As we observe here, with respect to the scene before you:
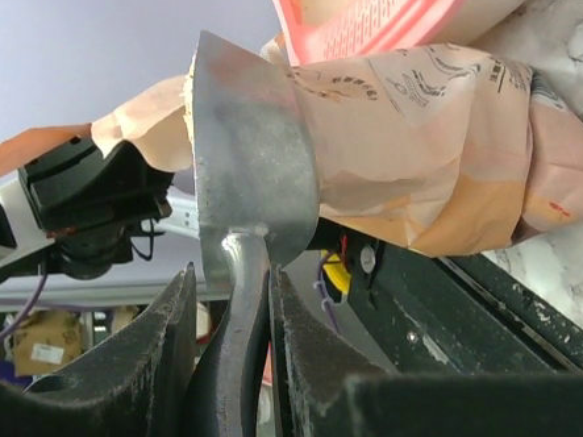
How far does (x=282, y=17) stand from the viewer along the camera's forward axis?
0.49 m

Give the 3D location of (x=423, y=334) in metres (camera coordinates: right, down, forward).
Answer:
(0.117, 0.104, 0.471)

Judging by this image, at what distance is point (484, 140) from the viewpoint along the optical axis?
279mm

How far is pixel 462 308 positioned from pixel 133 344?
37.8cm

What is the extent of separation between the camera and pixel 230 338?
117 mm

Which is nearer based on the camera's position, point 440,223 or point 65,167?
point 440,223

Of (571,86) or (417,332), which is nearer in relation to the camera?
(571,86)

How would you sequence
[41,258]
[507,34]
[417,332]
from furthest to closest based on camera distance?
[417,332], [41,258], [507,34]

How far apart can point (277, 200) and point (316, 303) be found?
1.859 feet

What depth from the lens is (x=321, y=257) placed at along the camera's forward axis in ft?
2.25

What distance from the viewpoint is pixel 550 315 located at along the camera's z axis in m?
0.36

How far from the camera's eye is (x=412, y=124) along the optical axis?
0.823ft

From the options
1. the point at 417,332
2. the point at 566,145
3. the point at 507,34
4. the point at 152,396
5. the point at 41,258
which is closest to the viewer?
the point at 152,396

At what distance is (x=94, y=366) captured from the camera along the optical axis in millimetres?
78

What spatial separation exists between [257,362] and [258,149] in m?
0.07

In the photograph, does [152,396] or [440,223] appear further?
[440,223]

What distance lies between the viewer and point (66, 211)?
344 mm

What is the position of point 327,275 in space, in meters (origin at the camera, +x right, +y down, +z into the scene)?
(0.044, 0.073, 0.669)

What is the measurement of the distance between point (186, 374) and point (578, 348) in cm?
31.3

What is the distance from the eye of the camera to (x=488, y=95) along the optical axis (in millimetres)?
279

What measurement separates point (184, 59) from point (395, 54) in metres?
0.55

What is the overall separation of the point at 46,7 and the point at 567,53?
2.126ft

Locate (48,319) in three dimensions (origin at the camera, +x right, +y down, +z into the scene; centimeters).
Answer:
(-116.4, 48.2, 239.5)
